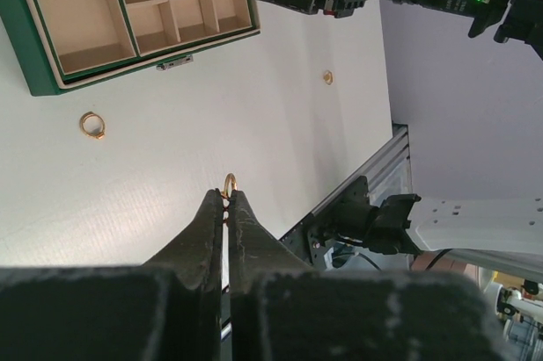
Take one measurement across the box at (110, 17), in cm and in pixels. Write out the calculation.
Real span ~ 23.5 cm
Edge pixels: (1, 17), (256, 17)
Span in pixels = 256 - 1 = 255 px
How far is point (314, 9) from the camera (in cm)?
33.2
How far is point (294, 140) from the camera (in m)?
0.569
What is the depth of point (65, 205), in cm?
34.1
